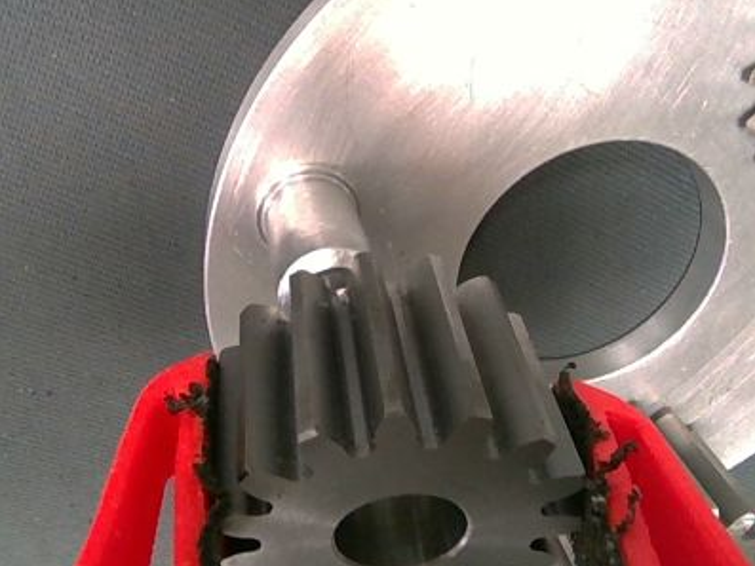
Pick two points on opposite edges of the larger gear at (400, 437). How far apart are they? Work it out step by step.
Physical size ~ 3.7 cm
Edges: (217, 452), (561, 424)
Apparent size = sqrt((561 - 217)**2 + (452 - 424)**2) = 345 px
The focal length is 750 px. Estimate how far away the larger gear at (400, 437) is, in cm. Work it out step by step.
Depth = focal length * physical size / apparent size = 750 * 3.7 / 345 = 8.0 cm
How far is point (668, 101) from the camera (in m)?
0.123
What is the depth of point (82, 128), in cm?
12.2
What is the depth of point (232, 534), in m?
0.080
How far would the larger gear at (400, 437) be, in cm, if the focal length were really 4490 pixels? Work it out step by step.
Depth = focal length * physical size / apparent size = 4490 * 3.7 / 345 = 48.2 cm
